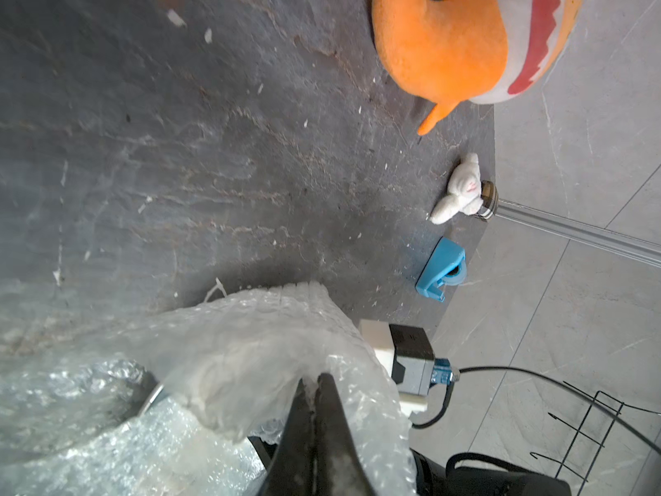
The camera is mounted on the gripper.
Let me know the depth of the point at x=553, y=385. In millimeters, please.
703 mm or so.
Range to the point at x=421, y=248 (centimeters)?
That's 43.6 cm.
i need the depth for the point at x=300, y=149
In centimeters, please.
Close to 18.4 cm.
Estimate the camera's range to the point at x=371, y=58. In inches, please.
Approximately 7.9 in.
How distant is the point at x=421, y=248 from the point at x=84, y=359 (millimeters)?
That's roughly 405 mm.
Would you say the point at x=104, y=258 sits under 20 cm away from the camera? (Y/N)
Y
